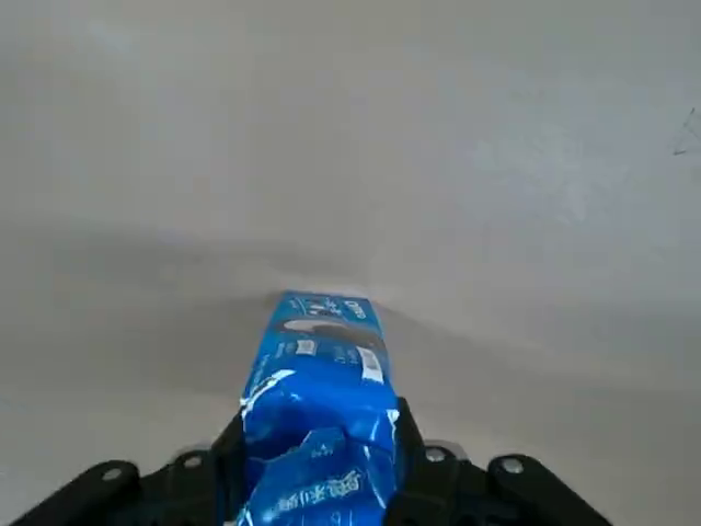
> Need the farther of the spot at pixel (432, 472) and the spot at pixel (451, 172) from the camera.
spot at pixel (451, 172)
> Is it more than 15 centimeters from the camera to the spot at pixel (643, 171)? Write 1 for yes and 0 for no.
1
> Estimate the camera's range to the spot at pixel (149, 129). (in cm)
28.9
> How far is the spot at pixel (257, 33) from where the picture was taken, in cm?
27.9
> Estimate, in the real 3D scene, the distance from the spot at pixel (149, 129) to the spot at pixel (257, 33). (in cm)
9.8
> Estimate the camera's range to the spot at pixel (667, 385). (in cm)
30.6
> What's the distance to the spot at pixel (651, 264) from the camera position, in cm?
29.4
